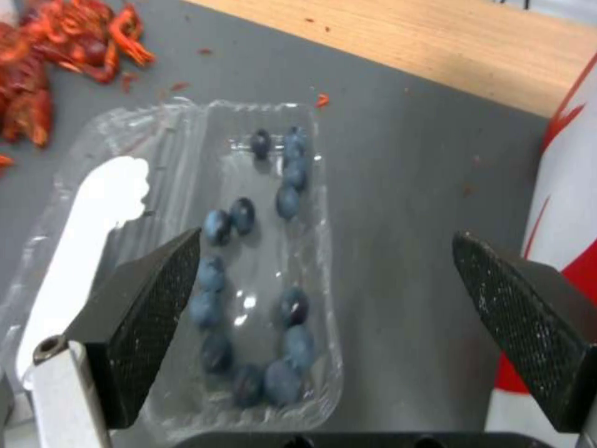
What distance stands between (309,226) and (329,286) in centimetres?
4.3

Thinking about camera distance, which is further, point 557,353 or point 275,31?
point 275,31

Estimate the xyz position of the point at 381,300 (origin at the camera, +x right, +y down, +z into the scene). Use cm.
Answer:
(5.8, 4.0, 21.2)

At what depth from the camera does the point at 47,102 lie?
11.41 inches

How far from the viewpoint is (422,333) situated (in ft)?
0.657

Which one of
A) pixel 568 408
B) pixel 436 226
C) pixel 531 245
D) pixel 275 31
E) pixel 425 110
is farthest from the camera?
pixel 275 31

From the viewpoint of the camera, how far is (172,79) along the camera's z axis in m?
0.339

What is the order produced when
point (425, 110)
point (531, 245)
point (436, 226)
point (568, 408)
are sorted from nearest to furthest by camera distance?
point (568, 408)
point (531, 245)
point (436, 226)
point (425, 110)

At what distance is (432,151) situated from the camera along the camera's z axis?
0.292m

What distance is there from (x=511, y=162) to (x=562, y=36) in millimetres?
276

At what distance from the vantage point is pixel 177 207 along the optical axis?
0.681 feet

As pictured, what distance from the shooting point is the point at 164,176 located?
0.723ft

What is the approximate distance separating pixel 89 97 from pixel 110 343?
32.9cm

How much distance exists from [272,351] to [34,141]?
0.257 m

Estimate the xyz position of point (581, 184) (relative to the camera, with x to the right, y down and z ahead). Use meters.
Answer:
(0.151, -0.016, 0.160)

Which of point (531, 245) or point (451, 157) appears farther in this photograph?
point (451, 157)

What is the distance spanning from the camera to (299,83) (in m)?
0.344

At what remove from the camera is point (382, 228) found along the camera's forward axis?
0.799 ft

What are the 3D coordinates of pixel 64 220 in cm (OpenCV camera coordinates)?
(-18.4, -0.2, 23.8)

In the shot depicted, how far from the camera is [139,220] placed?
201 mm

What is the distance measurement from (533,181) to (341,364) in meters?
0.230

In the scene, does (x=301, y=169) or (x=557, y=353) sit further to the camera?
(x=301, y=169)

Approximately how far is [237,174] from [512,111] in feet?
0.999
